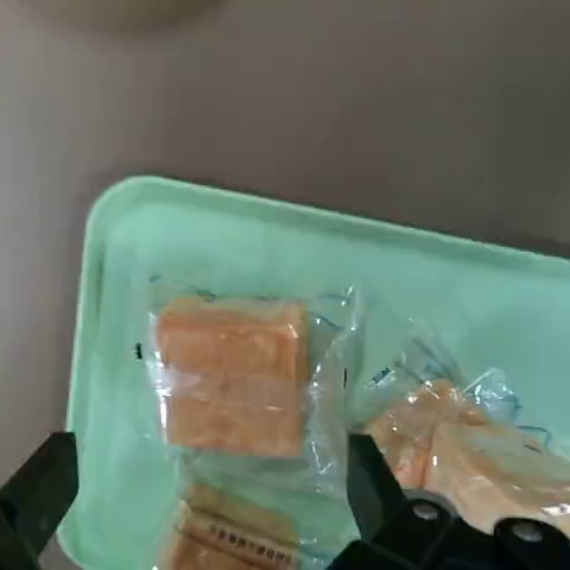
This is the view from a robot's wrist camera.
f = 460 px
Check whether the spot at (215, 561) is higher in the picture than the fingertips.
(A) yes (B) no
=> (B)
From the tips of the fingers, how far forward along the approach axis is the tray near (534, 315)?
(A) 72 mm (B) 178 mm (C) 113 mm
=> (C)
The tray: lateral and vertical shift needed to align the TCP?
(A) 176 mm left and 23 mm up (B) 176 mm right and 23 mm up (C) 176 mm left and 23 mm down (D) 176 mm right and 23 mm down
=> (B)
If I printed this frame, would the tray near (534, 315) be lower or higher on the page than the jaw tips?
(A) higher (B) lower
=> (A)
